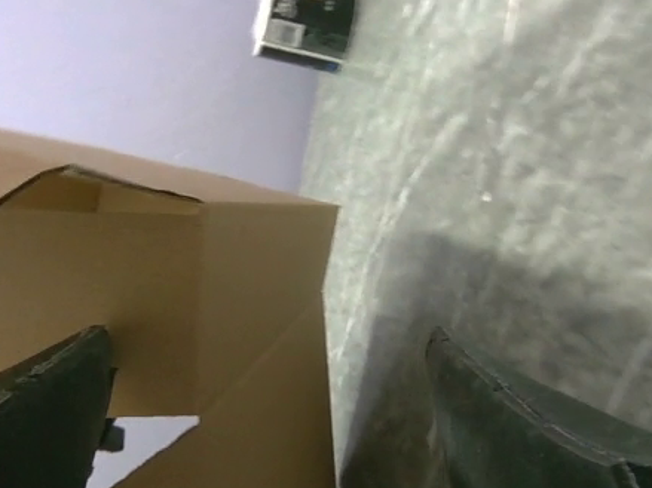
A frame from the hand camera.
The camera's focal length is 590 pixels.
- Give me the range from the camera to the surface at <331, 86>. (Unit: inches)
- 29.2 inches
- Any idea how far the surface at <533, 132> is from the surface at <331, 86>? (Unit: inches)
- 18.6 inches
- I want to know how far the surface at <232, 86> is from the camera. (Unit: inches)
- 33.1 inches
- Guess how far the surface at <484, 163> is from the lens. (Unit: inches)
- 13.5 inches
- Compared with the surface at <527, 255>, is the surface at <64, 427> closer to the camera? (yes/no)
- yes
